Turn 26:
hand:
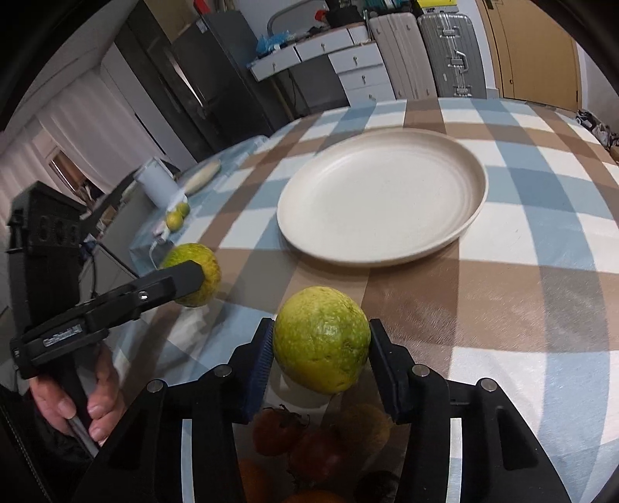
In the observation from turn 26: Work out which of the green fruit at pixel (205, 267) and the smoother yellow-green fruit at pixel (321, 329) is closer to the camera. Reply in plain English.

It's the smoother yellow-green fruit.

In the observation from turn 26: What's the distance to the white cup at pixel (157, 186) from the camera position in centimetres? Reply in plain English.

Looks like 80.1 centimeters.

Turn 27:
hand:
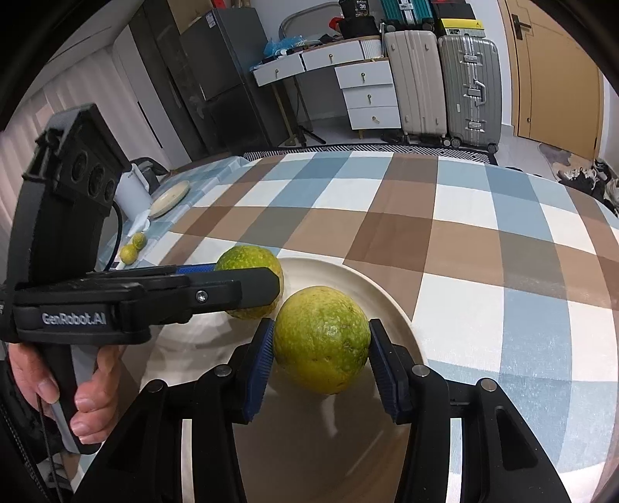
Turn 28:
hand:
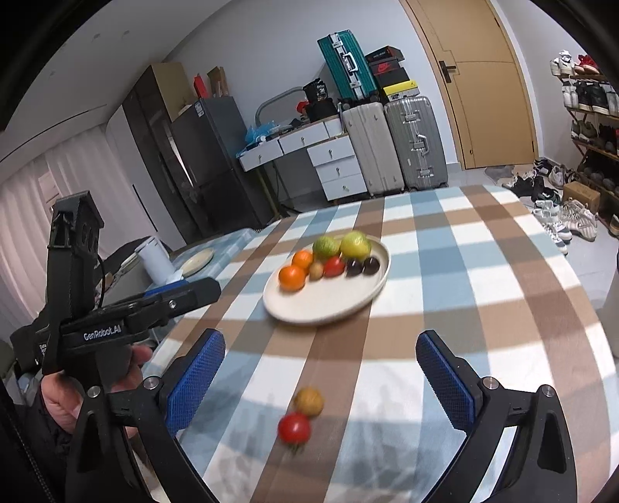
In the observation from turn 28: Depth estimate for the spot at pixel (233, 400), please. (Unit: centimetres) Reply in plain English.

It's 23.1 centimeters away.

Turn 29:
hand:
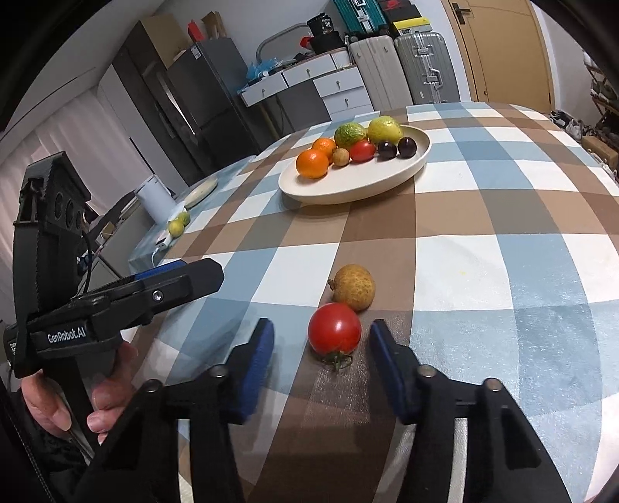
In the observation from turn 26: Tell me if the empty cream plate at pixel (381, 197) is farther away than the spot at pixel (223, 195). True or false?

False

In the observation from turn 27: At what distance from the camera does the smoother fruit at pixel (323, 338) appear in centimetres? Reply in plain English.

Approximately 9.5 centimeters.

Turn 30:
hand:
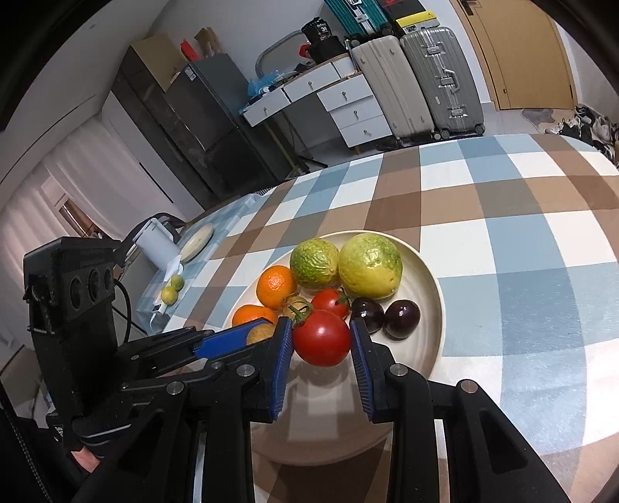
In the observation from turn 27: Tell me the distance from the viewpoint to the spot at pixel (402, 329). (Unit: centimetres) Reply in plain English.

Roughly 11.8 centimeters.

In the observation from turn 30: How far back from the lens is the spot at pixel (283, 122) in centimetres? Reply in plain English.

Looks like 180.8 centimeters.

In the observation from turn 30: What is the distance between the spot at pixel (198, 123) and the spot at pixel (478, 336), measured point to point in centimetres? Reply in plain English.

Looks like 226.5 centimeters.

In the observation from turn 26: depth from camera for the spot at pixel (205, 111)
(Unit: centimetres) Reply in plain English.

172.7 centimeters from the camera.

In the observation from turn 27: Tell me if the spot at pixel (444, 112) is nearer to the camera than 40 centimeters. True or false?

False

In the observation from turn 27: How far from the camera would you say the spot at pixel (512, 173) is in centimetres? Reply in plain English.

It's roughly 20.9 centimeters from the lens.

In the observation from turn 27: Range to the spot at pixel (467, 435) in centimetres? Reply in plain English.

The camera is 5.2 centimeters from the spot at pixel (467, 435).

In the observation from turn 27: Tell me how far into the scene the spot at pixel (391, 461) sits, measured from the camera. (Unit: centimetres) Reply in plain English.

8.6 centimeters.

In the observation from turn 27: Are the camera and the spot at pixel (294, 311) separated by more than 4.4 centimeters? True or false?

True

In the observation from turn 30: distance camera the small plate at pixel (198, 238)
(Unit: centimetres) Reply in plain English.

Approximately 83.3 centimeters.

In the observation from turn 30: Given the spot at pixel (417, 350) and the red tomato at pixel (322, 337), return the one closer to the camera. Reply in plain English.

The red tomato at pixel (322, 337) is nearer.

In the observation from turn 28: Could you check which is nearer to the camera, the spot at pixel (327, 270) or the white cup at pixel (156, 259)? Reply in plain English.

I'd say the spot at pixel (327, 270).

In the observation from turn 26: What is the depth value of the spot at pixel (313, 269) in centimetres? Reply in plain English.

Roughly 19.0 centimeters from the viewpoint.

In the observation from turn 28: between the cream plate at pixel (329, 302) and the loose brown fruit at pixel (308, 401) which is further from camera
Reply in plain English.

My answer is the cream plate.

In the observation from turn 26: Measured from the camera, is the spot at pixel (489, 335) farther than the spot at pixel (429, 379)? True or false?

True

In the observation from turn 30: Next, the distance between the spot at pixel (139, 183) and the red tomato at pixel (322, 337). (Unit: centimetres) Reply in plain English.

Straight line: 347.4 centimeters.

